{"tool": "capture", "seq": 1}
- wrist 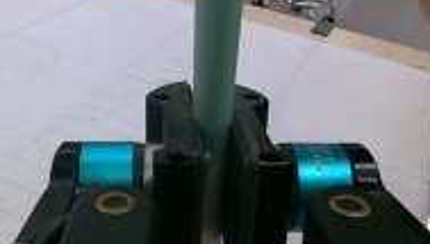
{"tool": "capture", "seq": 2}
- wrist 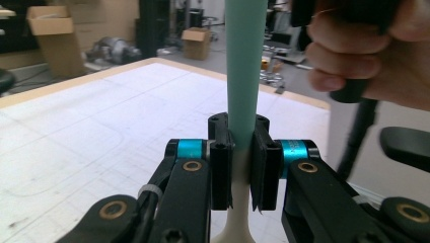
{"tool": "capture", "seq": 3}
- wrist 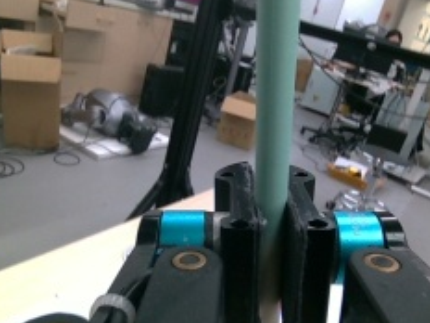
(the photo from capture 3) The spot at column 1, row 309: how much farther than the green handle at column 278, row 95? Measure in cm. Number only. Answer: 33.4
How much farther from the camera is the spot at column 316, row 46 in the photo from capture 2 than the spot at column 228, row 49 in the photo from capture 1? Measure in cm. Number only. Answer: 7.2
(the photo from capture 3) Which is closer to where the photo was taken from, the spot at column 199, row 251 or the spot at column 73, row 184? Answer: spot at column 199, row 251
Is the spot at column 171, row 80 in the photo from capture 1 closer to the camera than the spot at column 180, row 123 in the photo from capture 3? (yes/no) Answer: yes
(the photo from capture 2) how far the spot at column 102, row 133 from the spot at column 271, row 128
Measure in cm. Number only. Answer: 28.5
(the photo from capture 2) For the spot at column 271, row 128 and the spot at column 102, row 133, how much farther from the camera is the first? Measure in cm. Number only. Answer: 6.9
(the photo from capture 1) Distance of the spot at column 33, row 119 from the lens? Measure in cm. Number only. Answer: 34.2
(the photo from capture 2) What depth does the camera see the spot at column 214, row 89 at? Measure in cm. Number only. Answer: 53.5
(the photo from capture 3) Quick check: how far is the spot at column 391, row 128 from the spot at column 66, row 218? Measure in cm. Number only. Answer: 276.9
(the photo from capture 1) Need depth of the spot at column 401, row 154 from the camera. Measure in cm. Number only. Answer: 38.0
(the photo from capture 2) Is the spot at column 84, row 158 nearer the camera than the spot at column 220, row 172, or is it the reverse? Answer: spot at column 220, row 172
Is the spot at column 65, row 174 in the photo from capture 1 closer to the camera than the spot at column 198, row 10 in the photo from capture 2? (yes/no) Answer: yes
